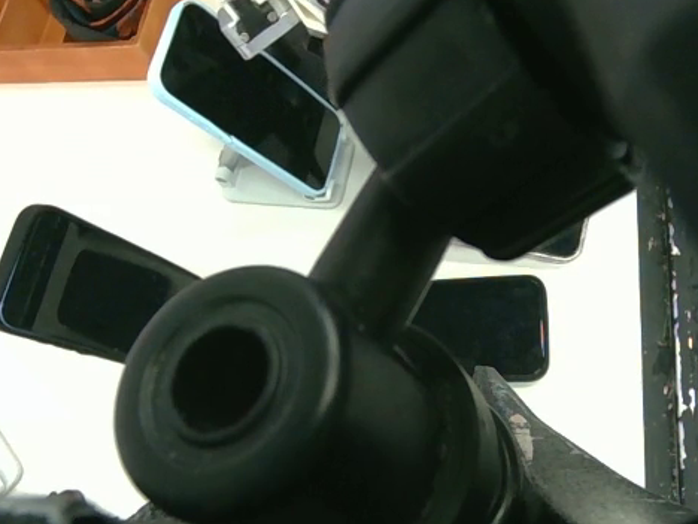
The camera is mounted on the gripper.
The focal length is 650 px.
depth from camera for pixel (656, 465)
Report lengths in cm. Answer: approximately 38.4 centimeters
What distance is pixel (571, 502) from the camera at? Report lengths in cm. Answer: approximately 7.1 centimeters
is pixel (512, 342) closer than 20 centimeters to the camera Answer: no
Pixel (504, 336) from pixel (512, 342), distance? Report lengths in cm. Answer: approximately 0.7 centimeters
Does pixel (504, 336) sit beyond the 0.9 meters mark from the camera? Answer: no
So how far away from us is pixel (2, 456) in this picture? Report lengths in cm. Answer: approximately 54.5 centimeters
